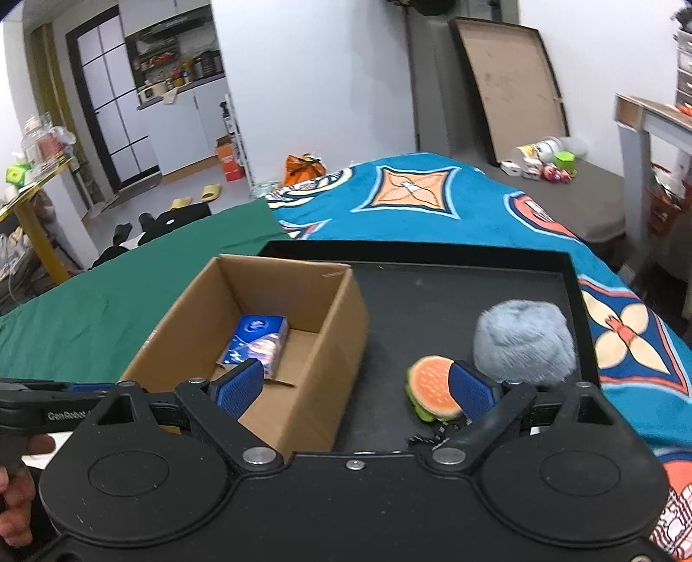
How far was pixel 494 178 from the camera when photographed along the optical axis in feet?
2.175

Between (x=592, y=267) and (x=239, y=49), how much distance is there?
153.4 centimetres

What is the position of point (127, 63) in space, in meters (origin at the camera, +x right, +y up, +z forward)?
(-2.106, 2.041, 1.856)

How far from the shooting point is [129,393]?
0.240ft

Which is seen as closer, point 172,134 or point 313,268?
point 313,268

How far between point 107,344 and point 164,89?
2.589 metres

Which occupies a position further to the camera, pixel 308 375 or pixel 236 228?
pixel 236 228

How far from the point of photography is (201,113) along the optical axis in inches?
83.87

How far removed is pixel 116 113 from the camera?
211.5cm

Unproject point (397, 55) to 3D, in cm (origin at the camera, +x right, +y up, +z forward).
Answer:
(21.3, 117.7, 134.6)

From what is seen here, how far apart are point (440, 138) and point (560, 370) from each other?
151.5 cm

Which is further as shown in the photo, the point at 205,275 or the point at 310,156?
the point at 310,156

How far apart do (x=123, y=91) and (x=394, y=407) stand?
11.186ft

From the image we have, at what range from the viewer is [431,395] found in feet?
0.810

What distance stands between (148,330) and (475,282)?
46.2 centimetres

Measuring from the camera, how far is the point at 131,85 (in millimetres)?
2013

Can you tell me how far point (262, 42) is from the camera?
1111mm

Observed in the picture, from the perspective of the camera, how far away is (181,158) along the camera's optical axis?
2299 millimetres

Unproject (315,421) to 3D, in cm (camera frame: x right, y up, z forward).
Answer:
(-2.8, -9.4, 20.7)

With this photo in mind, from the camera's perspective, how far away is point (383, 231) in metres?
0.494

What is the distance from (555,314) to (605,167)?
0.795 metres

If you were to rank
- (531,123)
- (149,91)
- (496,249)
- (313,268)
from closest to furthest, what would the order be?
(313,268) → (496,249) → (531,123) → (149,91)

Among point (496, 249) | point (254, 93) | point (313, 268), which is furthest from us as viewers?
point (254, 93)
